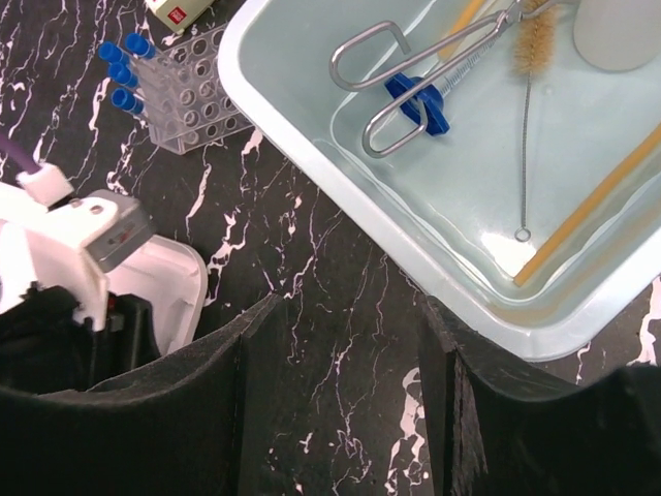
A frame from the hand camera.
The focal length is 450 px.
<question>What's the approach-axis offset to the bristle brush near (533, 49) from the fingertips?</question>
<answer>208 millimeters</answer>
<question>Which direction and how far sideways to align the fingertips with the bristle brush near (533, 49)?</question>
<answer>118 millimeters to the right</answer>
